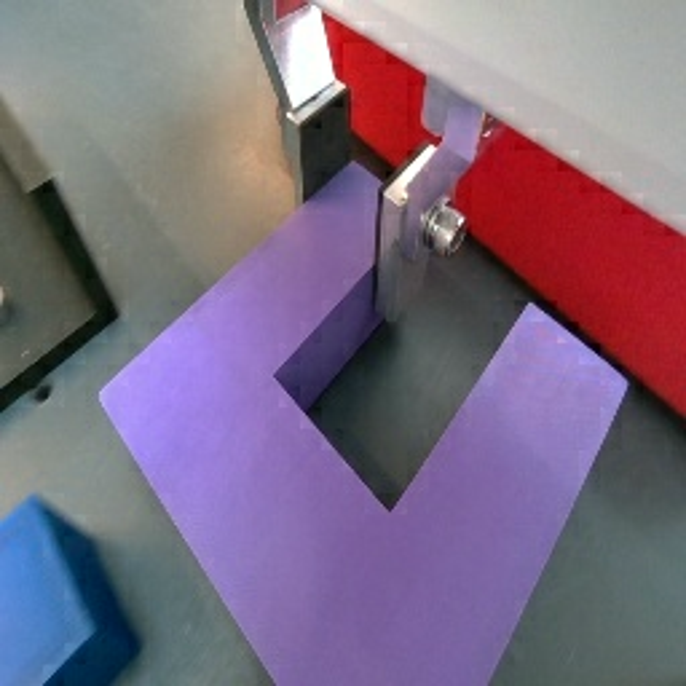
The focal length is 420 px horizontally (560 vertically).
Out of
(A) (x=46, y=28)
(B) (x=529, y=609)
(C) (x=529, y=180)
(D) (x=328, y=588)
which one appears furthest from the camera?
(A) (x=46, y=28)

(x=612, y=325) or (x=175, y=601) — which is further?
(x=612, y=325)

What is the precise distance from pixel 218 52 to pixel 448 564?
222 millimetres

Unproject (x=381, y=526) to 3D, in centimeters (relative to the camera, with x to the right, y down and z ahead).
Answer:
(1.1, 3.4, 10.2)

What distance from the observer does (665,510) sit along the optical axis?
13.1 centimetres

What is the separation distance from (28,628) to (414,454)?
0.103 m

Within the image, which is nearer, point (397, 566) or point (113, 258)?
point (397, 566)

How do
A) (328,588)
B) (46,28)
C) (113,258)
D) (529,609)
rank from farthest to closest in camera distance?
1. (46,28)
2. (113,258)
3. (529,609)
4. (328,588)

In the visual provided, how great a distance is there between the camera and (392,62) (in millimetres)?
162

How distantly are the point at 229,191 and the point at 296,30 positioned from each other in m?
0.065

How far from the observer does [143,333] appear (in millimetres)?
150

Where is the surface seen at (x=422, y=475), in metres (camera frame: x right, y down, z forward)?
(0.022, 0.026, 0.108)

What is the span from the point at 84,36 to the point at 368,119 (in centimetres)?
16.6

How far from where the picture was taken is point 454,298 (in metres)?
0.162

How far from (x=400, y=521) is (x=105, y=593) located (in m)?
0.076

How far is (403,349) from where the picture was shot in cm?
15.1

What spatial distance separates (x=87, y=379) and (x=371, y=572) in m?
0.107

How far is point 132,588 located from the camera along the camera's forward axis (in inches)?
4.55

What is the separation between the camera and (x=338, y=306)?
133 millimetres

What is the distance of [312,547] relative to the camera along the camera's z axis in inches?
3.90

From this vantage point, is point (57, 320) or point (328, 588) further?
point (57, 320)

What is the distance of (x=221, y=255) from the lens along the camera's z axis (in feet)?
0.545

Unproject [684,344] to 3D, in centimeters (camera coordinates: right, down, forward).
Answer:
(10.8, 0.0, 12.9)
